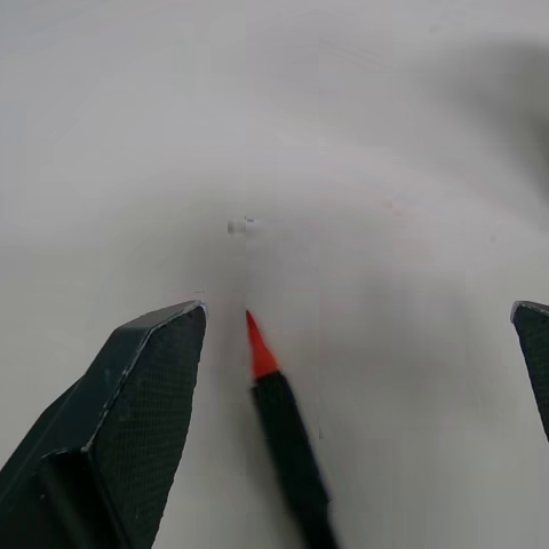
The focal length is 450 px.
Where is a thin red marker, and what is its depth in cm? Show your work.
Position in the image: (279, 423)
Opposite edges: (266, 438), (303, 425)
Size in pixels = sqrt((303 - 266)^2 + (438 - 425)^2) = 39 px
Actual size ≈ 1.2 cm
Distance = focal length * actual size / size in pixels = 450 * 1.2 / 39 = 13.8 cm
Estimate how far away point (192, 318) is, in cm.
9.4
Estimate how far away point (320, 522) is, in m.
0.128
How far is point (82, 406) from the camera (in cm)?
6.1
